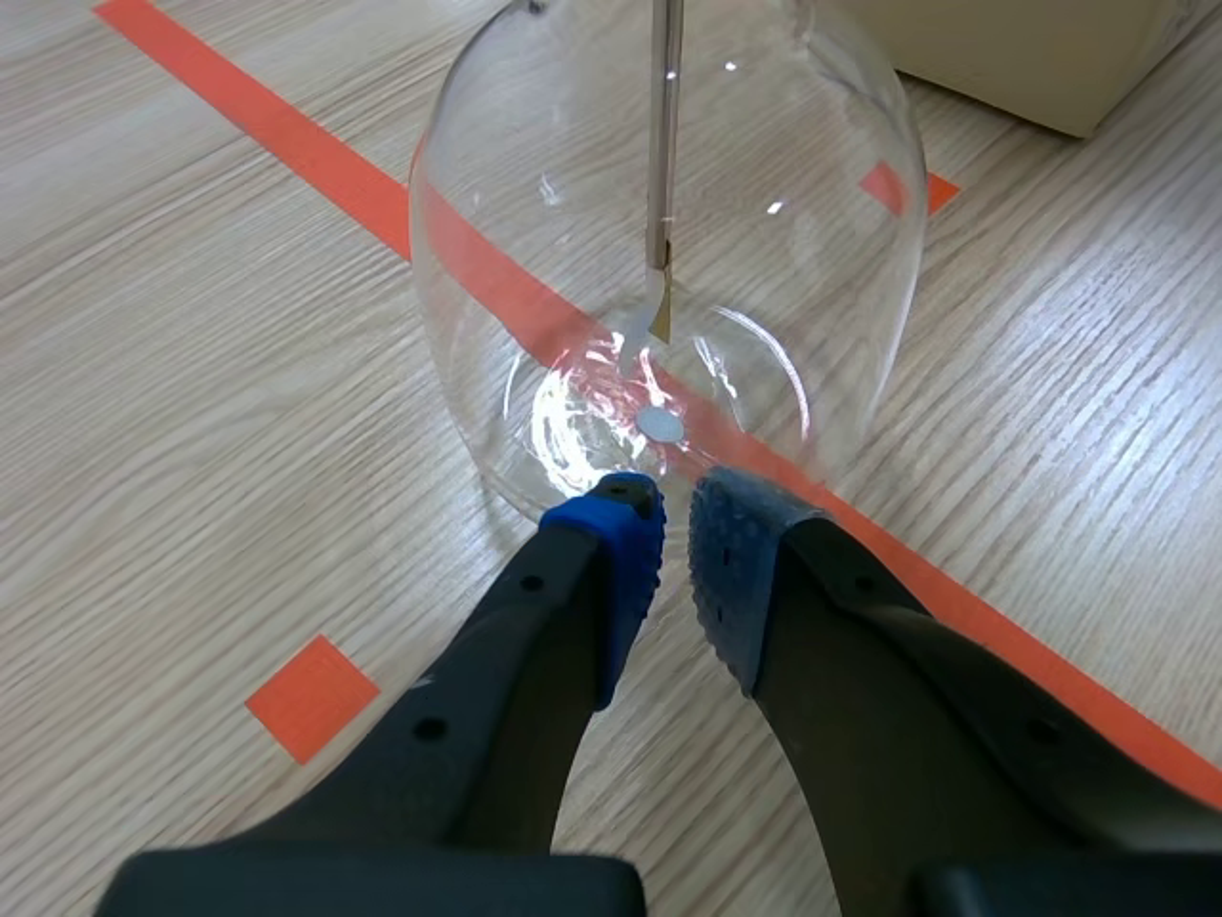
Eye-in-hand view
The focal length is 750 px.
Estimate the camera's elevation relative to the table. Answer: 15.0 centimeters
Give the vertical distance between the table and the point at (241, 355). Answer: 0.0 centimeters
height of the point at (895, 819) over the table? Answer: 6.3 centimeters
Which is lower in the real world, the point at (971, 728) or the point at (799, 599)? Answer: The point at (799, 599)
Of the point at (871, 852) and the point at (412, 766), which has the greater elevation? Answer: The point at (412, 766)
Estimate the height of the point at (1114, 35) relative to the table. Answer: 3.1 centimeters
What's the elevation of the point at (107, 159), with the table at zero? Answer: 0.0 centimeters
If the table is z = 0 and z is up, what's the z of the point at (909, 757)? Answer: 7.0 centimeters
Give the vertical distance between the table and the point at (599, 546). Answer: 6.1 centimeters
